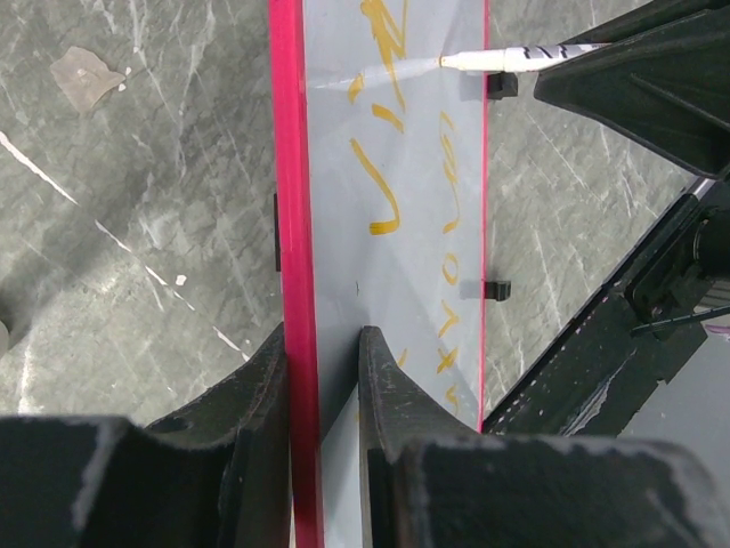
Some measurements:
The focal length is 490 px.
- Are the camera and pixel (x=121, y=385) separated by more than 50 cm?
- no
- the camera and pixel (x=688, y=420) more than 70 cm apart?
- no
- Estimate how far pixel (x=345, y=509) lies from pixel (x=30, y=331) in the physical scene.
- 25.2 cm
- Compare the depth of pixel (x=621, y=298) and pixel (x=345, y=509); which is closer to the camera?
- pixel (x=345, y=509)
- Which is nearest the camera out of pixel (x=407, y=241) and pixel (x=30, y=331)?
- pixel (x=407, y=241)
